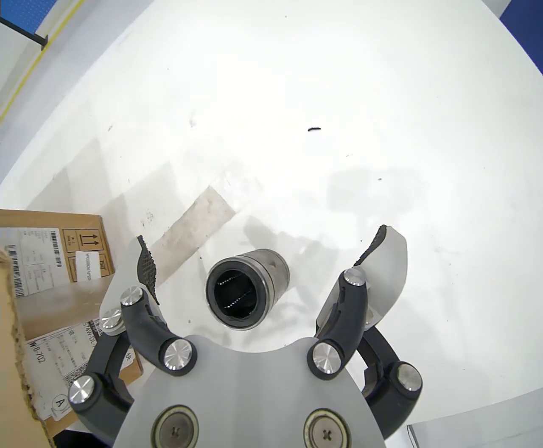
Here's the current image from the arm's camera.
**Depth to the point at (x=459, y=151), please. [centimeters] A rough figure will do. Number only.**
15

**Tell me the distance from the viewpoint to the dark metal cylinder located at (x=246, y=292). [centimeters] A rough figure will do. Number only.**
17

**the point at (x=194, y=263) or the point at (x=347, y=71) nearer to camera**
point at (x=347, y=71)

**For the point at (x=116, y=64) and the point at (x=367, y=283), whose distance to the camera is larger?**
point at (x=116, y=64)

**The point at (x=420, y=142) is how far from the camera in centimeters? A rough figure will do. Number only.**
16

**Let me check the distance from the dark metal cylinder located at (x=246, y=292) to the point at (x=347, y=71). [centimeters] A rough figure will do. Number only.**
22

**How far does the point at (x=86, y=348) lie from the point of view of this shot in centimeters? A rough figure will do. Number only.**
21

